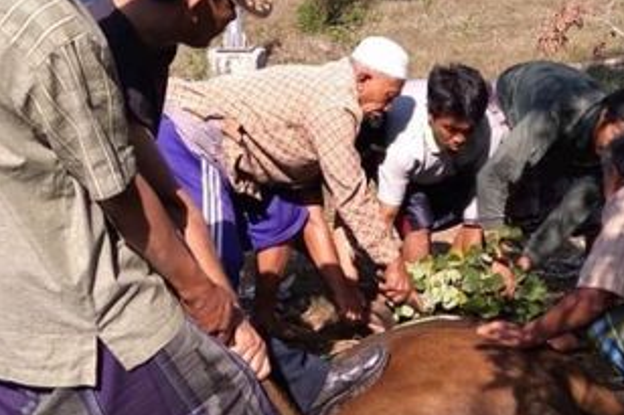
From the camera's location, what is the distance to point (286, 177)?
14.3 feet

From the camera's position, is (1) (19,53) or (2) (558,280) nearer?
(1) (19,53)

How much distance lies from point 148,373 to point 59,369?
0.59ft

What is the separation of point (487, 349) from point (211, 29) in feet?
3.99

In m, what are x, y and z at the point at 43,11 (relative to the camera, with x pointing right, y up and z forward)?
(-0.48, 0.35, 2.10)

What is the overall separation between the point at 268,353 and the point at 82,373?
0.64 metres

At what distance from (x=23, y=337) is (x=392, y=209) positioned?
7.91ft

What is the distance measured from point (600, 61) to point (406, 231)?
6.22 meters

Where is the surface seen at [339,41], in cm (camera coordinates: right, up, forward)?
(35, 210, 1462)

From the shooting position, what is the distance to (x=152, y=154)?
270cm

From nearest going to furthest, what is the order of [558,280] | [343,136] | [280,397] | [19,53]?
1. [19,53]
2. [280,397]
3. [343,136]
4. [558,280]

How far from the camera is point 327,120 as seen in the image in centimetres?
404

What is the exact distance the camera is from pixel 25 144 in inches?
85.5

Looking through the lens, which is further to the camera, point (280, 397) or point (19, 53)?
point (280, 397)

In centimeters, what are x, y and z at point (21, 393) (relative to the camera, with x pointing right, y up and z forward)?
(-58, -37, 239)

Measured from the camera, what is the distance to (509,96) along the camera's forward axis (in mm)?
5287

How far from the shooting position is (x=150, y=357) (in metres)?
2.36

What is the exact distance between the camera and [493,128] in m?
5.10

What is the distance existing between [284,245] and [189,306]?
2.09 metres

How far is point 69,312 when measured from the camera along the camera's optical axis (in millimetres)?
2290

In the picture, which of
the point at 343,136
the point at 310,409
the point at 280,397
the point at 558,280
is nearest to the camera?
the point at 280,397

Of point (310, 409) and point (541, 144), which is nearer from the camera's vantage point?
point (310, 409)

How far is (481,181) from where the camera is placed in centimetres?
473
